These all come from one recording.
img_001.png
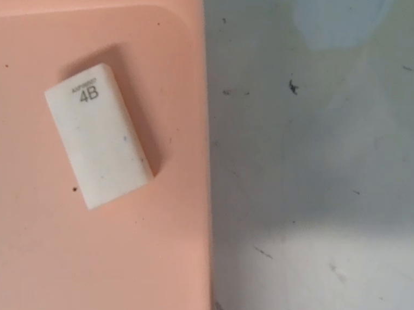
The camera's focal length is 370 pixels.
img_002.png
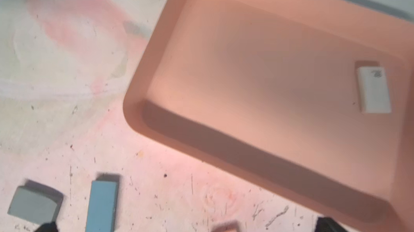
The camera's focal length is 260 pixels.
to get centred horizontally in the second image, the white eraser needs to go left.
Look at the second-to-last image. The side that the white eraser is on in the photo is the left.
